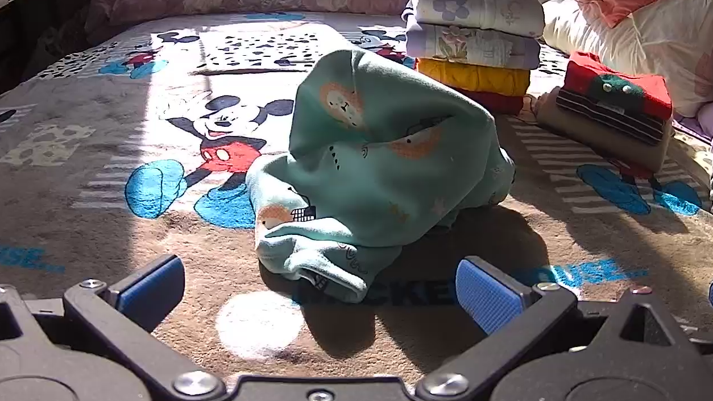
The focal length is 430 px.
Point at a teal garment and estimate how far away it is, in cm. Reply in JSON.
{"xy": [377, 170], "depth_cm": 37.2}
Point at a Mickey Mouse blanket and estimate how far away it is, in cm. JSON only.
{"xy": [53, 193], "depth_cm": 46.7}
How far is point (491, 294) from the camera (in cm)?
11.2
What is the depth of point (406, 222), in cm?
35.3
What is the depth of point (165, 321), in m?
0.318
